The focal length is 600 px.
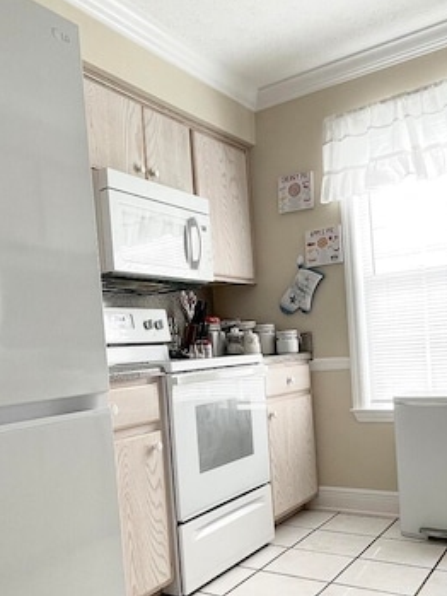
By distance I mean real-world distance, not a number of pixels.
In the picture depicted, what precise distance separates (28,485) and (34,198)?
0.65 metres

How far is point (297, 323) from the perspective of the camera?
3640 mm

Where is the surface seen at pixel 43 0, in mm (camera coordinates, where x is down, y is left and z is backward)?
(-1158, 733, -2490)

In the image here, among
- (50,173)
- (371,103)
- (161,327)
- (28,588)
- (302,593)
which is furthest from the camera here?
(371,103)

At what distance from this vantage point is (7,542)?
1.18 m

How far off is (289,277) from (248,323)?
0.38 metres

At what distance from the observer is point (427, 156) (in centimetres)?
329

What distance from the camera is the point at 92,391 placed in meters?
1.48

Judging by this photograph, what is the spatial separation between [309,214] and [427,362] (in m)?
1.06

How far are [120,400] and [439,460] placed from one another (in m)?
1.59

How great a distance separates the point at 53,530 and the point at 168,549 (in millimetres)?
1082

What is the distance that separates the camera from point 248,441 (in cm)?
278

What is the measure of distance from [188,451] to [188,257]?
3.36ft

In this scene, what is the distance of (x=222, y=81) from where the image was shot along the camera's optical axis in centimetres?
357

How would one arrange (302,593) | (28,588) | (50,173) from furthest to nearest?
(302,593), (50,173), (28,588)

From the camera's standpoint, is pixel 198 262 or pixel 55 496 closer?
pixel 55 496

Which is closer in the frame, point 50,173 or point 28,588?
point 28,588

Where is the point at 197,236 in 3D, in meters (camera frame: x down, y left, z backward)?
(-0.28, 0.15, -3.05)

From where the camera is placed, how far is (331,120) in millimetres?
3570

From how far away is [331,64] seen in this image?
3.58 metres

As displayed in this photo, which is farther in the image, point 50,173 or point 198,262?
point 198,262

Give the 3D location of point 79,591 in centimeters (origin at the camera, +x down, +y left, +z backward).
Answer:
(70, 35, -133)

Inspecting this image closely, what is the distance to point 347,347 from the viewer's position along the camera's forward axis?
3.48m
